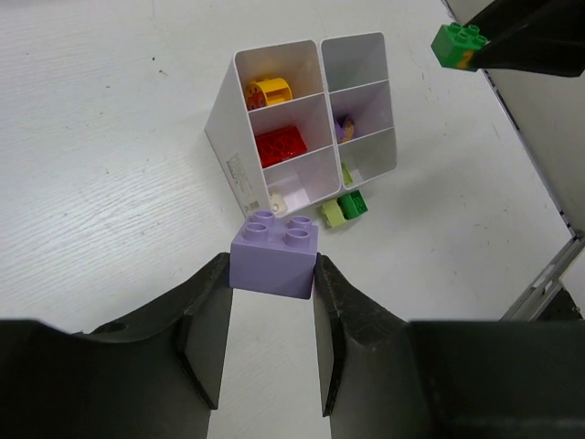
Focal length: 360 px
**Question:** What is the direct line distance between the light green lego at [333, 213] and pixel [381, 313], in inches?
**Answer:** approx. 14.3 inches

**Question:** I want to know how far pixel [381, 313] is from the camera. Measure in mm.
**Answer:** approx. 86 millimetres

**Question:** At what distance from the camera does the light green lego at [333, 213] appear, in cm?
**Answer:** approx. 44.7 centimetres

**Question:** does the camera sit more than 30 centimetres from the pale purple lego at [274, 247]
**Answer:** no

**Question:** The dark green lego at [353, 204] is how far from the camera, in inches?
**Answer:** approx. 17.1 inches

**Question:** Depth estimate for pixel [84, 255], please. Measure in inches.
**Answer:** approx. 13.7 inches

